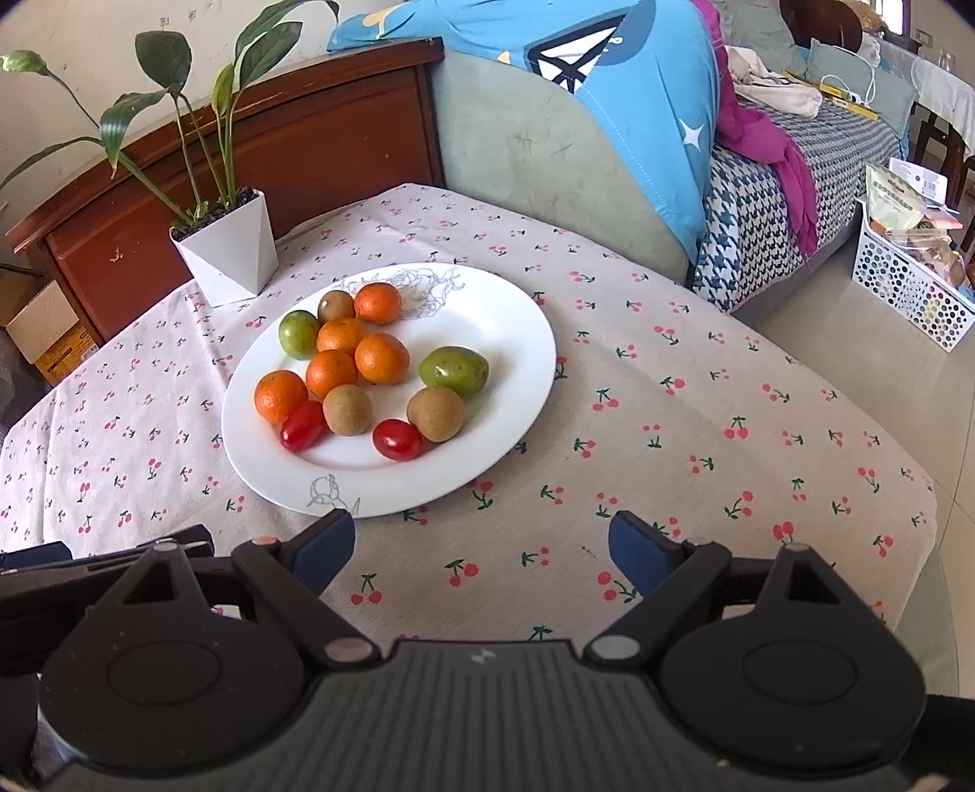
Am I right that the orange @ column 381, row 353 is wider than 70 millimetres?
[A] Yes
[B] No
B
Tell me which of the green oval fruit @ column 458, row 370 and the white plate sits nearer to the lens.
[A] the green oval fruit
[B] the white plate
A
